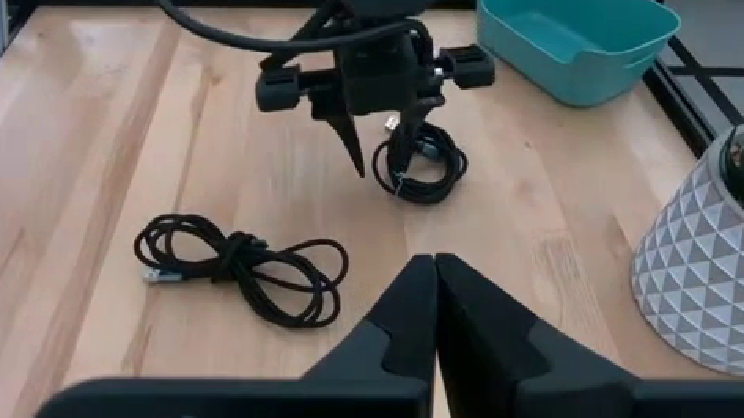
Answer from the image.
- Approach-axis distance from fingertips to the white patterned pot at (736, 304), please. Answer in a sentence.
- To be level with the white patterned pot at (736, 304), the gripper must still advance 15.7 centimetres.
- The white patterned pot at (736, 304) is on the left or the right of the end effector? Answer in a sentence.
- To grasp the white patterned pot at (736, 304), the jaws have to slide right.
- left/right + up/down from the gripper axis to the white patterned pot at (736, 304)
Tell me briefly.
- It's 19.8 centimetres to the right and 11.3 centimetres down.
